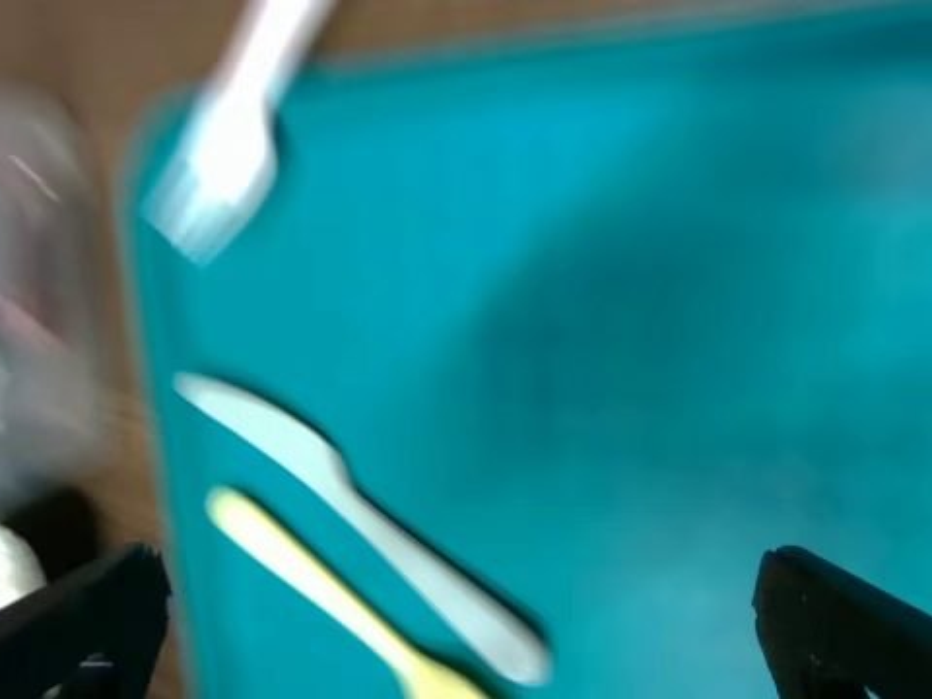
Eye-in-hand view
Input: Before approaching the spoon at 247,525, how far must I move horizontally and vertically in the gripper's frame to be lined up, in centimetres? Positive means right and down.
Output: [-9.2, 11.0]
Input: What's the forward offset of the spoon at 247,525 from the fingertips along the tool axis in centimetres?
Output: 14.1
